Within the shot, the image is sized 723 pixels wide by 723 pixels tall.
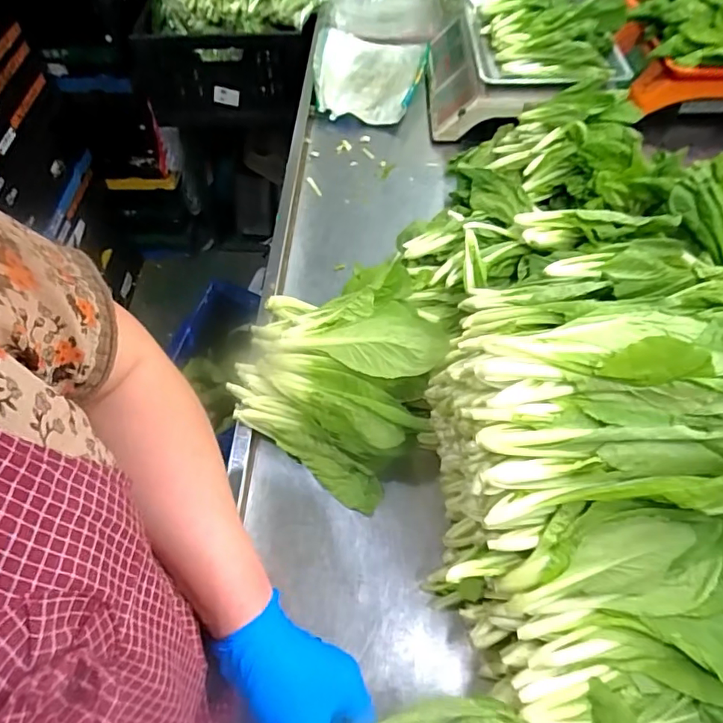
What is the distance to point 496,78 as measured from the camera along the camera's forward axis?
854mm

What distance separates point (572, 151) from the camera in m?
0.777

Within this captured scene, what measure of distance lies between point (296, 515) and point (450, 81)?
835 mm

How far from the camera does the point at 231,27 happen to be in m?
1.092

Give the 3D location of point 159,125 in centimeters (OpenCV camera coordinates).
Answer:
(-51.0, -59.5, 126.7)

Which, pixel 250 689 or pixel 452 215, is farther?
pixel 452 215

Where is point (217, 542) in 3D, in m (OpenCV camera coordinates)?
(-0.101, 0.127, 0.359)

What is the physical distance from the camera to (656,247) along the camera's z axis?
0.601 metres

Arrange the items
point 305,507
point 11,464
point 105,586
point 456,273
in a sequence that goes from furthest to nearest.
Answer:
point 456,273, point 305,507, point 105,586, point 11,464

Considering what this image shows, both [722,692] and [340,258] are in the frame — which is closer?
[722,692]

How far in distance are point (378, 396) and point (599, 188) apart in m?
0.452

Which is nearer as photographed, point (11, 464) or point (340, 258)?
point (11, 464)

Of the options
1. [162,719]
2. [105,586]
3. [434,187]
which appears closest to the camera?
[105,586]

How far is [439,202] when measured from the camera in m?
0.822

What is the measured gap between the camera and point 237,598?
0.351 metres

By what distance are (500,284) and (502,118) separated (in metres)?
0.407

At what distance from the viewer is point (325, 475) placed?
1.875 ft

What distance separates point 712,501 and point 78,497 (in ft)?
1.274

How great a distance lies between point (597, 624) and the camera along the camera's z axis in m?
0.401

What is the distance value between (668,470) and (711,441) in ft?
0.118

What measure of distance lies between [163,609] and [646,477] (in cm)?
34.2

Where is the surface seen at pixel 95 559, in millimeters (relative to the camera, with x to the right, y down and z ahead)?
(-120, 89, 229)

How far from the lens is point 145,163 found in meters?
1.377
